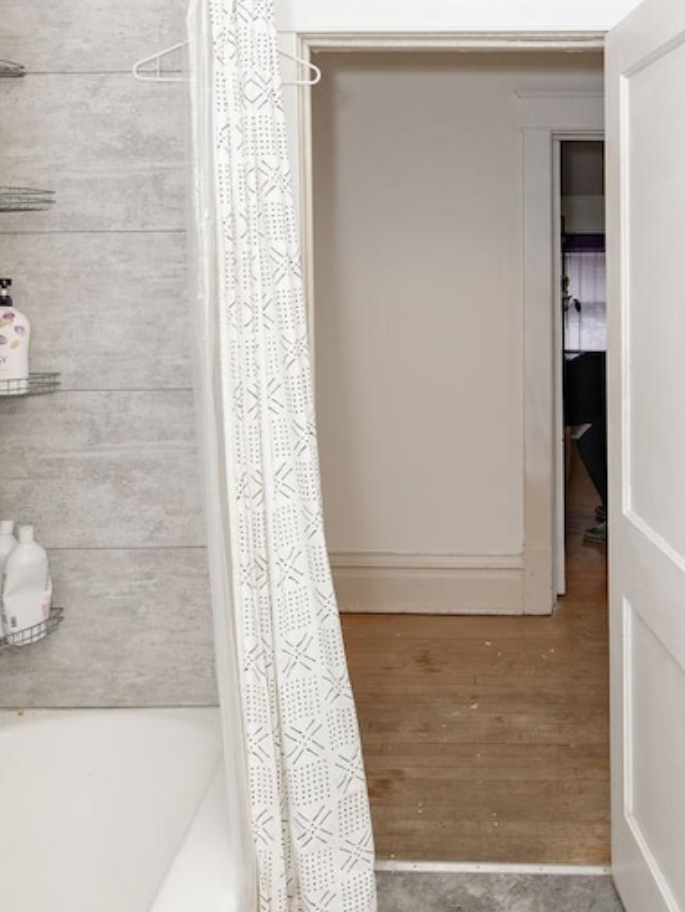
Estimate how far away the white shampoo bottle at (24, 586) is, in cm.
217.0
